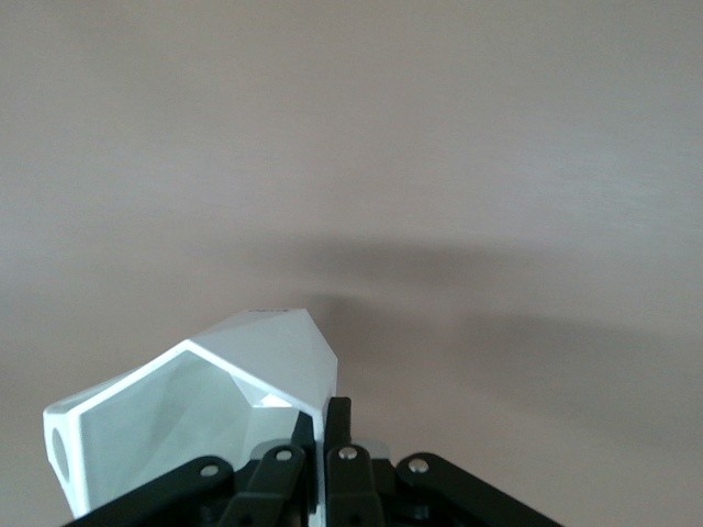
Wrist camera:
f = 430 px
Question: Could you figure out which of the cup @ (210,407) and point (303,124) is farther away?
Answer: Point (303,124).

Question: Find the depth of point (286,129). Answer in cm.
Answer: Roughly 36.2 centimeters.

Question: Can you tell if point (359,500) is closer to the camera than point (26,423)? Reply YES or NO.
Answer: YES.

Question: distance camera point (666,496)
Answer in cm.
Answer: Roughly 28.6 centimeters.

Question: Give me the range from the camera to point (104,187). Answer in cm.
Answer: Roughly 44.4 centimeters.

